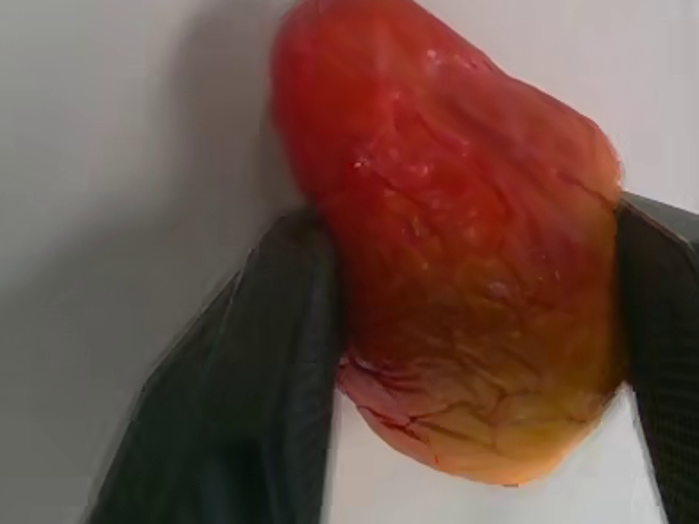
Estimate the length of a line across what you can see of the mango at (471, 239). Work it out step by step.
Actual size ≈ 6.2 cm
Opposite edges: (411, 0), (531, 479)
Apparent size = sqrt((531 - 411)^2 + (479 - 0)^2) = 494 px
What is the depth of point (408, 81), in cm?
8.1
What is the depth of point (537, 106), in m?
0.087
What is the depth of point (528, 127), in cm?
8.5
